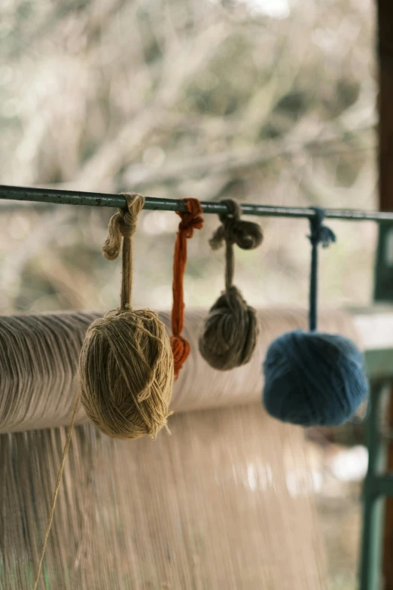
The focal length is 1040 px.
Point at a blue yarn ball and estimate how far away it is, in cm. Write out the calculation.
Location: (314, 379)
Edges: (265, 375), (367, 383)
Span in the image = sqrt((367 - 265)^2 + (383 - 375)^2) = 102 px
Actual span ≈ 10.2 cm
Distance from the camera = focal length * actual span / span in the image = 1040 * 10.2 / 102 = 104.0 cm
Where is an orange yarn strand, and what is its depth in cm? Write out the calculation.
Location: (178, 276)
Edges: (175, 378), (189, 199)
Span in the image = sqrt((189 - 175)^2 + (378 - 199)^2) = 180 px
Actual span ≈ 16.2 cm
Distance from the camera = focal length * actual span / span in the image = 1040 * 16.2 / 180 = 93.6 cm
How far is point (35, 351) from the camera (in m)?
0.961
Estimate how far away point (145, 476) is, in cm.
113.3
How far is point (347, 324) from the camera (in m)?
1.262
